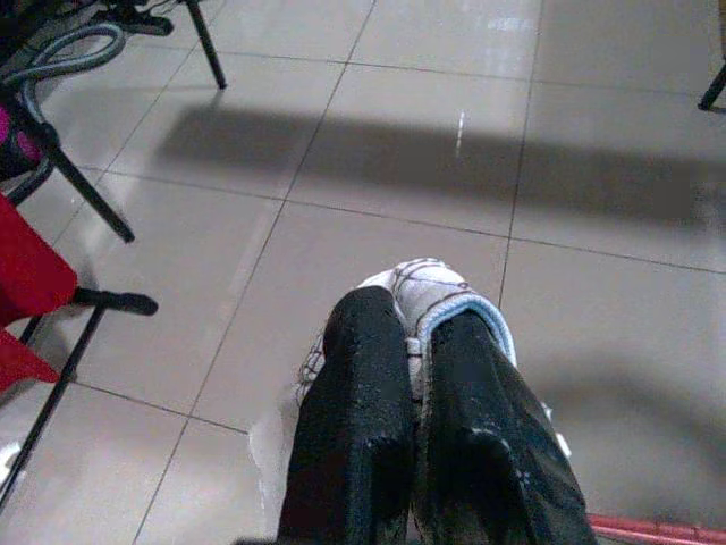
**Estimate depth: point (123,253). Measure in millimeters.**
1084

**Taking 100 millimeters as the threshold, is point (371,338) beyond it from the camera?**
No

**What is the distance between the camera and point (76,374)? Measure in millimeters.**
960

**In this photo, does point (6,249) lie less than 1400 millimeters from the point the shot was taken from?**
Yes

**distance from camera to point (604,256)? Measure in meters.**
0.958

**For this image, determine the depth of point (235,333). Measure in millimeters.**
968

